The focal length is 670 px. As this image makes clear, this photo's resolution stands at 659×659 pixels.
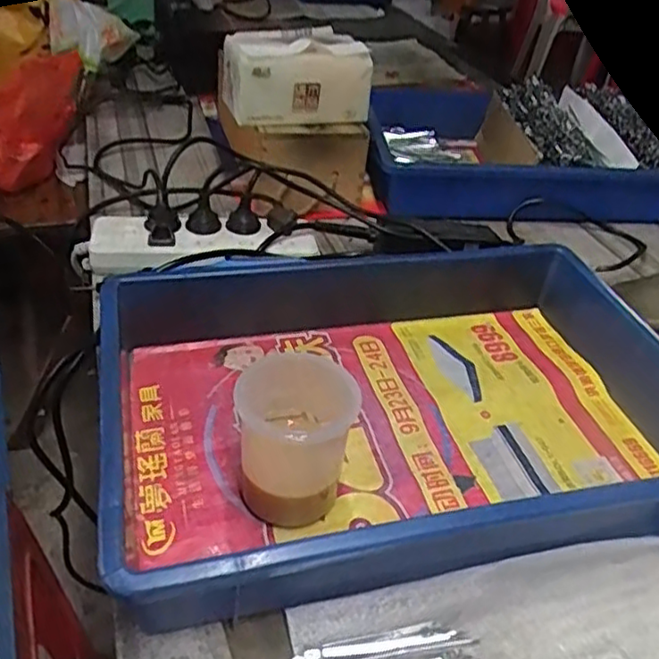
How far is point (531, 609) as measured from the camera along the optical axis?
412mm

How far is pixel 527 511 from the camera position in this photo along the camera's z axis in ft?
1.27

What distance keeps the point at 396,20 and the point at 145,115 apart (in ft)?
2.57

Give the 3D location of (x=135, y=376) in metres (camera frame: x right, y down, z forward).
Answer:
(-0.155, 0.037, 0.533)

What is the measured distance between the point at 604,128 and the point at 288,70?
1.291ft

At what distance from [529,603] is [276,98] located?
0.52 meters

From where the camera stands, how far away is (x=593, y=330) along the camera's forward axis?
59.2cm

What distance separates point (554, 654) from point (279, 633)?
16.2cm

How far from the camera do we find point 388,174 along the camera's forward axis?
28.68 inches

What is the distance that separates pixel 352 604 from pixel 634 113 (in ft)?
2.29

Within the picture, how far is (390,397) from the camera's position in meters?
0.54

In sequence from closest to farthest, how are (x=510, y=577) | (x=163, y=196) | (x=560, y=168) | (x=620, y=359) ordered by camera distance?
(x=510, y=577)
(x=620, y=359)
(x=163, y=196)
(x=560, y=168)

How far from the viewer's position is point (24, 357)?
49.58 inches

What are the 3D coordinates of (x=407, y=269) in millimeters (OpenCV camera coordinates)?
(69, -53, 587)

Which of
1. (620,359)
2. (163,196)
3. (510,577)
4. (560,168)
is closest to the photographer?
(510,577)

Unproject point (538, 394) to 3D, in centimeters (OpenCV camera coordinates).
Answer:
(17.4, 5.4, 55.4)

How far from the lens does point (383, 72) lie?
1.12 meters

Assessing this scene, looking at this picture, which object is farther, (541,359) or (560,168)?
(560,168)

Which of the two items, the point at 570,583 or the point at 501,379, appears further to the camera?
the point at 501,379

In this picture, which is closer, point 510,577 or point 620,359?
point 510,577

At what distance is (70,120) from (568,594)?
2.601 ft

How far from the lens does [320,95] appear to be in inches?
27.35

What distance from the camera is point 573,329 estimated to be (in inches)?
24.36
